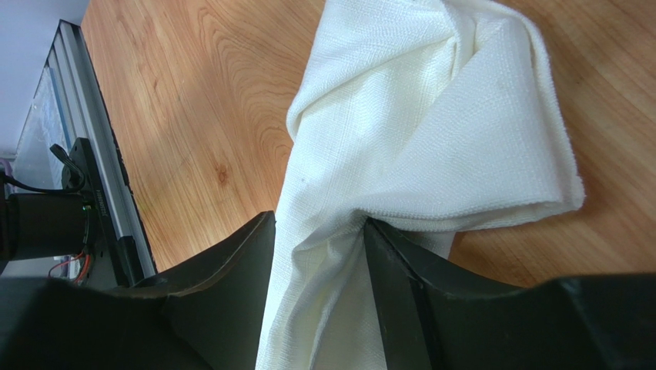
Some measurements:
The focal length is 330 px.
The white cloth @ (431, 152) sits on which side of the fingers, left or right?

right

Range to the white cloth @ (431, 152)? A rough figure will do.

117 mm

